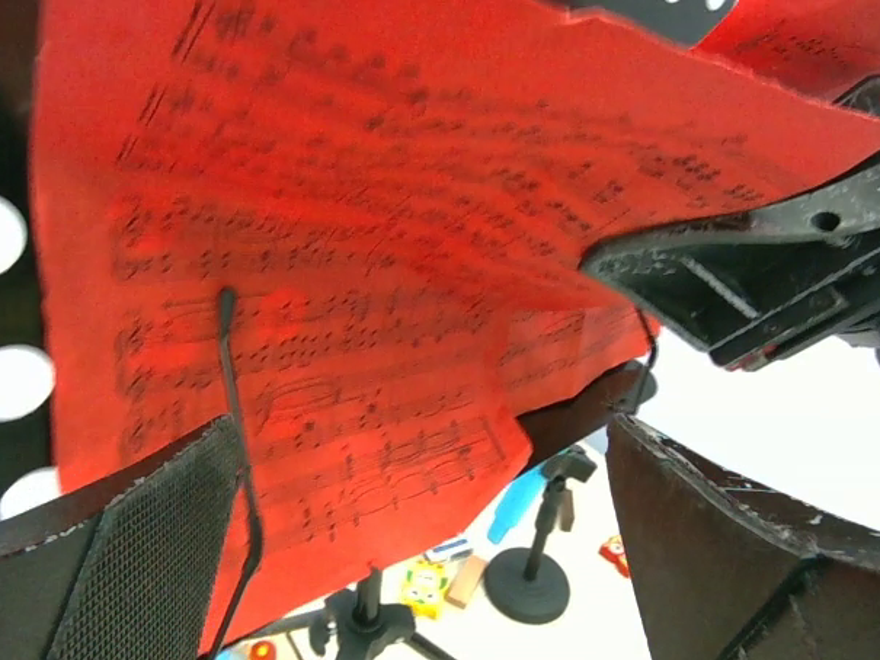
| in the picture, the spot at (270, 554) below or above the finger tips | Below. |
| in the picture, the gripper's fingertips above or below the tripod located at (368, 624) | Above. |
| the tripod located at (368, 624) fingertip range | 34.3 centimetres. |
